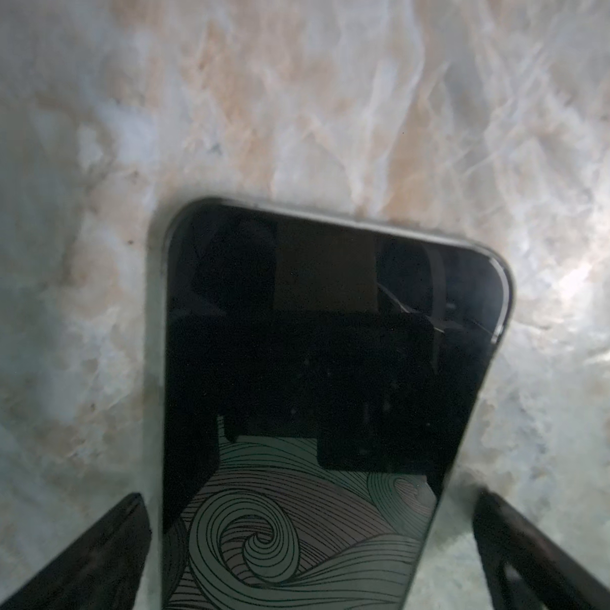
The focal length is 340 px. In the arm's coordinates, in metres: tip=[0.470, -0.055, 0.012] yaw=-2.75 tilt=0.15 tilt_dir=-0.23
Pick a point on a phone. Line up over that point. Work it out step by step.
Phone: pixel (334, 327)
Spot straight below the gripper: (305, 511)
Offset right in the picture ≈ 0.006 m
Offset up in the picture ≈ 0.052 m
Picture right, in the arm's axes = (cos(yaw), sin(yaw)) = (cos(-2.75), sin(-2.75)) = (-0.924, -0.382)
Picture up, in the arm's axes = (-sin(yaw), cos(yaw)) = (0.382, -0.924)
Move = offset right × picture right + offset up × picture up = 0.006 × (-0.924, -0.382) + 0.052 × (0.382, -0.924) = (0.014, -0.050) m
New position = tip + move = (0.470, -0.055) + (0.014, -0.050) = (0.484, -0.105) m
Distance to move = √(0.014² + (-0.050)²) = 0.052 m
Lined up already (within 0.02 m)? 0.052 ≥ 0.02, so no
